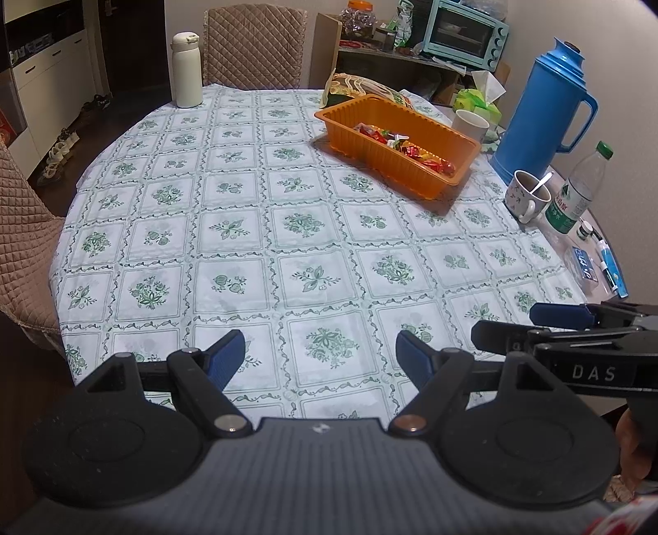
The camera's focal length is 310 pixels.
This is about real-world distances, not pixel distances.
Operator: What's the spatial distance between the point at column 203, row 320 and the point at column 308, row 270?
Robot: Around 13.7cm
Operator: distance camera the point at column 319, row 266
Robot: Around 37.4cm
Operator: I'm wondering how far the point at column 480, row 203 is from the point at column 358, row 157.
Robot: Around 23.9cm
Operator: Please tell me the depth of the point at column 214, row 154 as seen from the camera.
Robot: Around 50.0cm
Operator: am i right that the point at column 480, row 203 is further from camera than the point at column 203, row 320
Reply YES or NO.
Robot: YES
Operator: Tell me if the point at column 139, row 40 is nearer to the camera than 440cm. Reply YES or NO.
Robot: YES
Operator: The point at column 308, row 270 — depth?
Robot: Around 36.9cm
